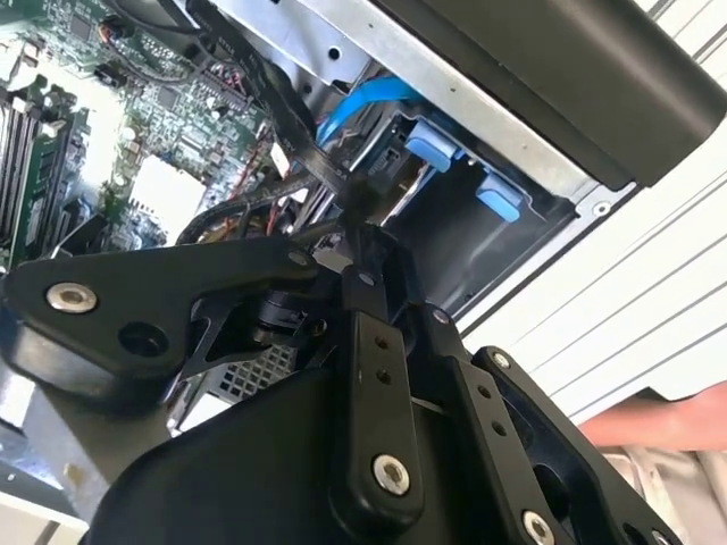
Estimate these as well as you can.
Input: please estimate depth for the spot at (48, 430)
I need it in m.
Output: 0.065 m
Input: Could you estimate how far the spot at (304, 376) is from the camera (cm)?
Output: 8.5 cm
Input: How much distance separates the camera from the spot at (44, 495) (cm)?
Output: 33.5 cm
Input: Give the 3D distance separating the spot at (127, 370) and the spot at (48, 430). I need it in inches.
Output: 0.6 in
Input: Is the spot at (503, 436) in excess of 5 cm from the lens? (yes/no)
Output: yes
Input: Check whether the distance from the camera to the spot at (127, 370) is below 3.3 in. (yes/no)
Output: yes
